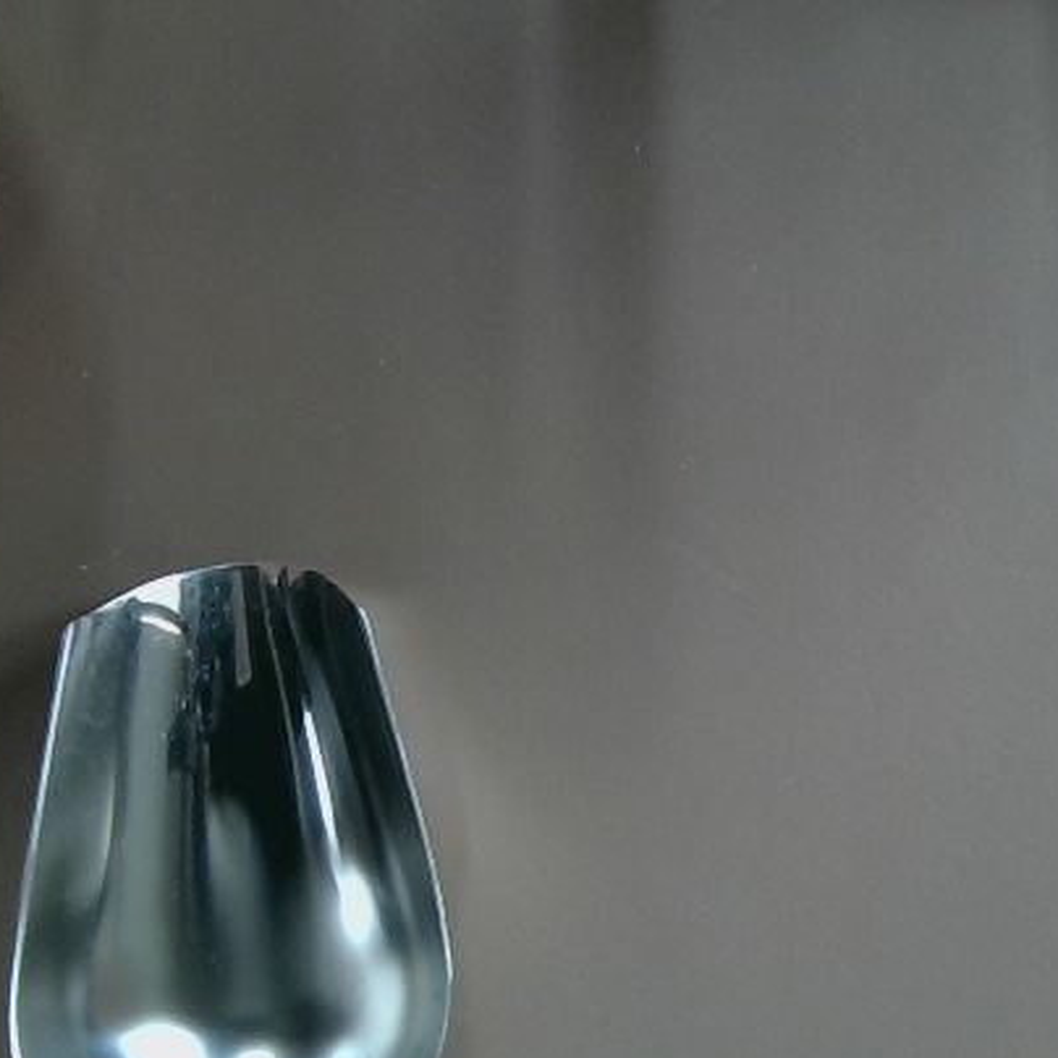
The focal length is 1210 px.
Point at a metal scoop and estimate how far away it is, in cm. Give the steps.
Location: (234, 980)
Opposite edges: (25, 885), (447, 933)
Size in the image = √((447 − 25)² + (933 − 885)²) = 425 px
Real size ≈ 9.4 cm
Depth = focal length × real size ÷ size in the image = 1210 × 9.4 ÷ 425 = 26.8 cm
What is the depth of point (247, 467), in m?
0.300
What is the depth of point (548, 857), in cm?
31.0
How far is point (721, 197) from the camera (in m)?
0.303
